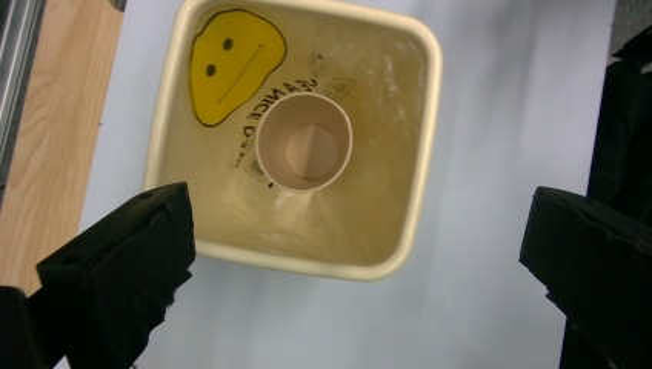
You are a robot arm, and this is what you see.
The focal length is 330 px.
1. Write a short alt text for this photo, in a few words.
Open gripper above a cup in a cream bin
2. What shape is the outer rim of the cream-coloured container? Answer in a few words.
A square with rounded corners
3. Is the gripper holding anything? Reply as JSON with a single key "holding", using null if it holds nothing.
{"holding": null}
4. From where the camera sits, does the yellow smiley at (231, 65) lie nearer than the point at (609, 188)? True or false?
true
